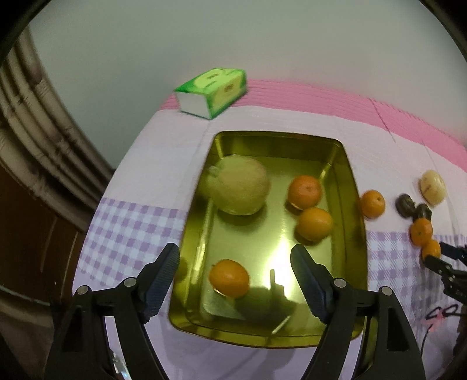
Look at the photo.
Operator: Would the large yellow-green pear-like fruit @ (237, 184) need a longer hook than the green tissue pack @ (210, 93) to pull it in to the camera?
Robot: no
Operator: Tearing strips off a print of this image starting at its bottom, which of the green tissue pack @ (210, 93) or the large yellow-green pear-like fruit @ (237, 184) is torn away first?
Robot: the large yellow-green pear-like fruit
